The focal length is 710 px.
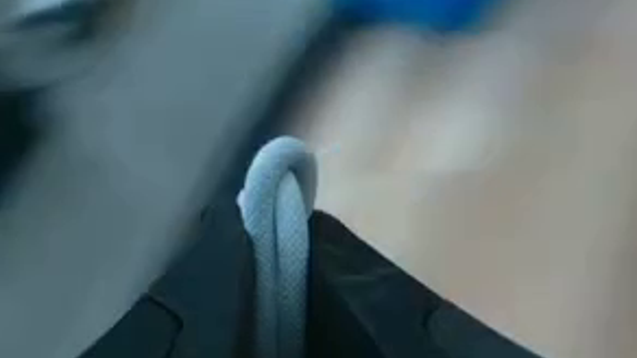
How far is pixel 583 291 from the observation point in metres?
0.38

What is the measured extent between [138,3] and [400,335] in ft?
7.28

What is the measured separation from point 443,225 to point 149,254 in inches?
73.09

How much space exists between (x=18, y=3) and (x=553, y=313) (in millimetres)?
1927

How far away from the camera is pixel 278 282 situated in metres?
0.09

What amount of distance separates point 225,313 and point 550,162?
38.7 cm

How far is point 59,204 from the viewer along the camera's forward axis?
2.10m

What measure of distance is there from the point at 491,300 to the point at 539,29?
0.631 feet

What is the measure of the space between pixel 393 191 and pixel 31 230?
1830 millimetres

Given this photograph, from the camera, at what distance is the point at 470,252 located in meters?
0.43

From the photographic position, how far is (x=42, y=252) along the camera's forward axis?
2.09 meters

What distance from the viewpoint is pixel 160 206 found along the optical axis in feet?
7.22

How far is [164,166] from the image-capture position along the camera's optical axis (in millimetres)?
2207

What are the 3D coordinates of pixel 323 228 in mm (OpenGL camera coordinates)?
(0, -7, -99)

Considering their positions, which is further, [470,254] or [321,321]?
[470,254]

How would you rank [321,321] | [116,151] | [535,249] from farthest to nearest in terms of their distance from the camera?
[116,151] → [535,249] → [321,321]

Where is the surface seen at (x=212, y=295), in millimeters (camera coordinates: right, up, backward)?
(-11, -12, -75)

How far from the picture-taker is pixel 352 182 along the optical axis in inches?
19.85

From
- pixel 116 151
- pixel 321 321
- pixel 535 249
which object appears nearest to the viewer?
pixel 321 321

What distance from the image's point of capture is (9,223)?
202.0 cm

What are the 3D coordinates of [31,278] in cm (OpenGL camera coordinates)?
(-87.4, -30.6, -207.7)

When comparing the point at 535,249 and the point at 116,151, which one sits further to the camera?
the point at 116,151

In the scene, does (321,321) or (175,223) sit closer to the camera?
(321,321)
